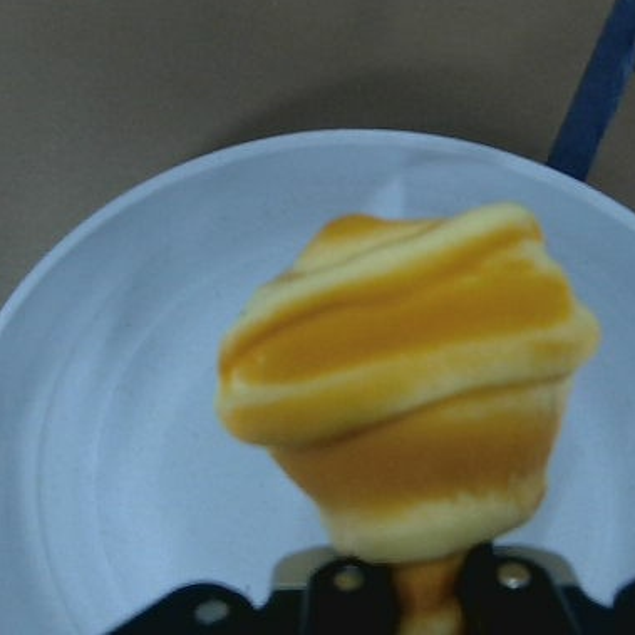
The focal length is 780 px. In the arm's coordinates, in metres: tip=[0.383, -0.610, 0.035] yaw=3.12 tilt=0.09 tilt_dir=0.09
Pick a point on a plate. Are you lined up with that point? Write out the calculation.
Plate: pixel (99, 491)
Spot straight below the gripper: (411, 438)
Error right in the image ≈ -0.081 m
Error up in the image ≈ -0.013 m
Image right, in the arm's axes = (cos(yaw), sin(yaw)) = (cos(3.12), sin(3.12)) = (-1.000, 0.022)
Image up, in the arm's axes = (-sin(yaw), cos(yaw)) = (-0.022, -1.000)
Move = error right · image right + error up · image up = -0.081 · (-1.000, 0.022) + (-0.013) · (-0.022, -1.000) = (0.081, 0.011) m
New position = tip + move = (0.383, -0.610) + (0.081, 0.011) = (0.464, -0.599) m
Distance to move = √(0.081² + 0.011²) = 0.082 m
Lined up (within 0.02 m)? 0.082 ≥ 0.02, so no
